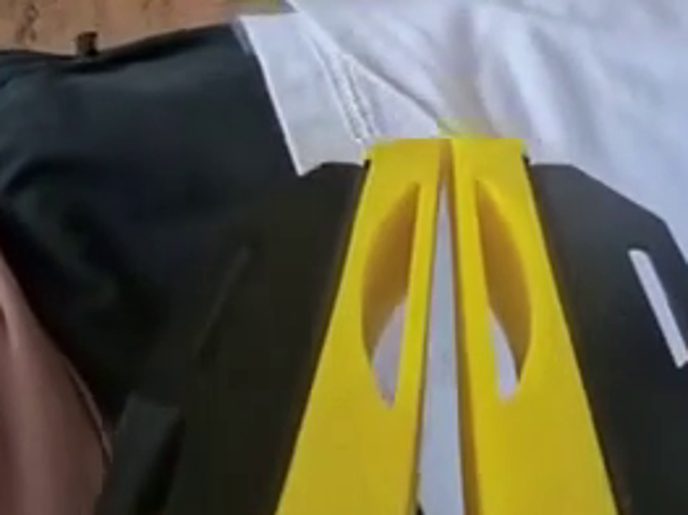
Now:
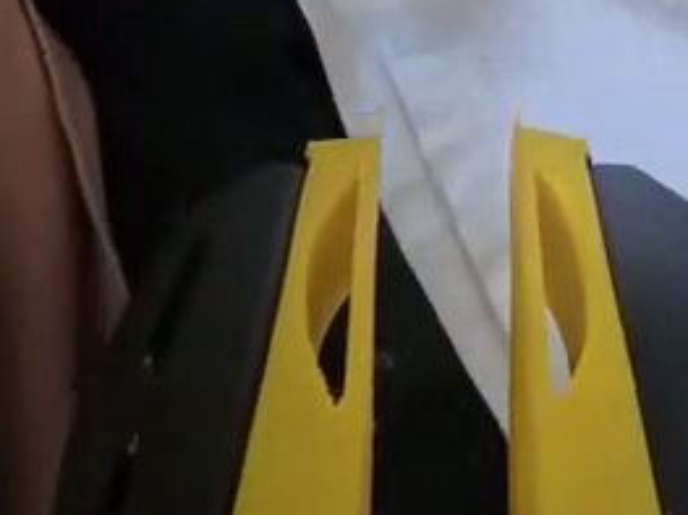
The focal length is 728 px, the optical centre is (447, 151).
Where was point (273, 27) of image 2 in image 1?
hidden
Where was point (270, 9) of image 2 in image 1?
hidden
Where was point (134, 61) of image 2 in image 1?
hidden
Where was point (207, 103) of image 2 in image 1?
out of view
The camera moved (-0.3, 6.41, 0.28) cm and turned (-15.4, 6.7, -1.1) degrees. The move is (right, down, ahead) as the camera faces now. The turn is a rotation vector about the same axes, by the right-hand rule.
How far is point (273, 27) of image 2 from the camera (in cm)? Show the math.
Same point in image 1: hidden, so can't triangulate
Depth by eye ~ 19.9 cm
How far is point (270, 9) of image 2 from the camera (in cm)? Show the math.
Same point in image 1: hidden, so can't triangulate
Depth by eye ~ 19.9 cm
